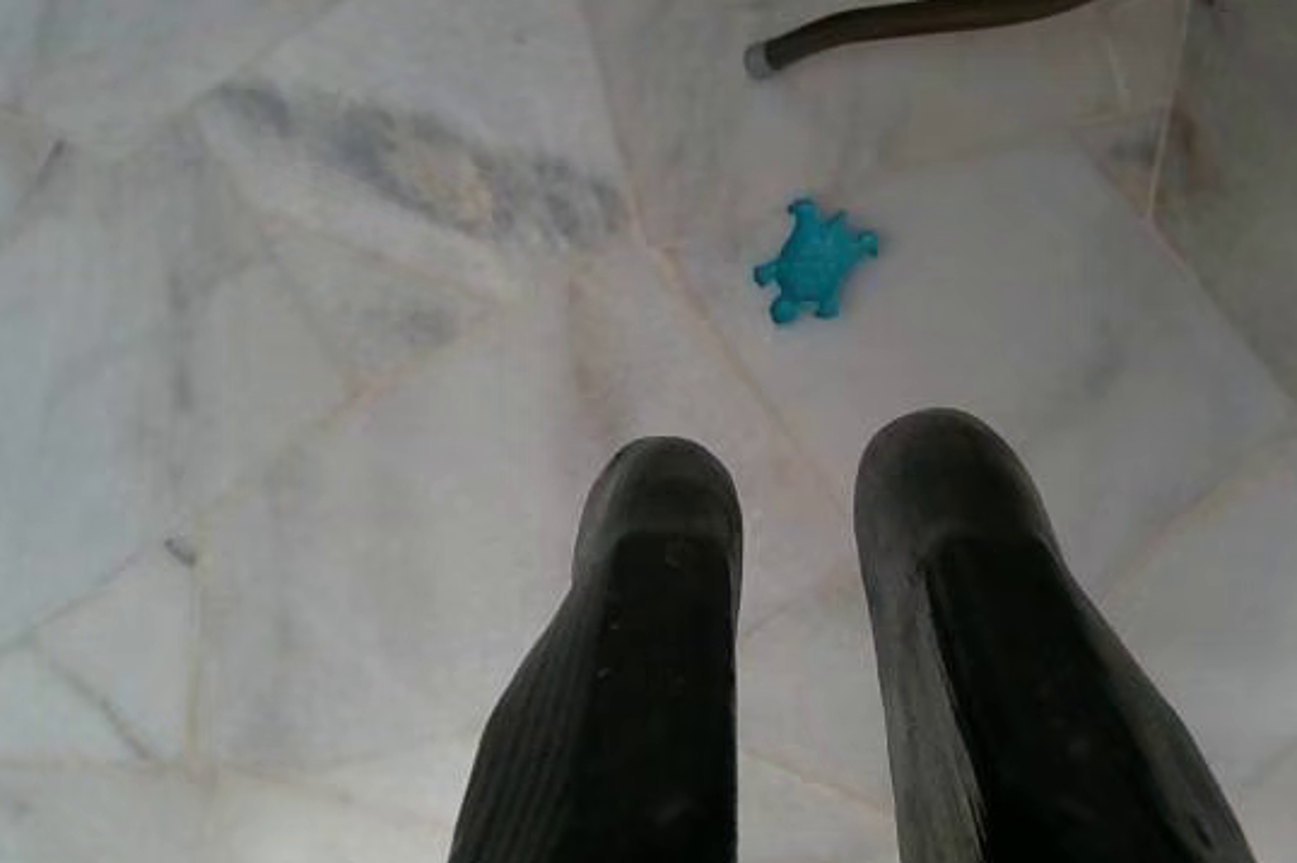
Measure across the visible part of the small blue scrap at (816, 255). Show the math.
True span ~ 8.9 cm
Edges: (774, 322), (844, 212)
Span in pixels = sqrt((844 - 774)**2 + (322 - 212)**2) = 130 px
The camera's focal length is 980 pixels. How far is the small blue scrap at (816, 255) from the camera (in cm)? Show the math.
Depth = focal length * true span / span in pixels = 980 * 8.9 / 130 = 67.1 cm
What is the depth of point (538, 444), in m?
0.68
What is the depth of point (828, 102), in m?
0.69
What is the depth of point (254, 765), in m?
0.68
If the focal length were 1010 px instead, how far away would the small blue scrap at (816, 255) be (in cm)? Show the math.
Depth = focal length * true span / span in pixels = 1010 * 8.9 / 130 = 69.1 cm
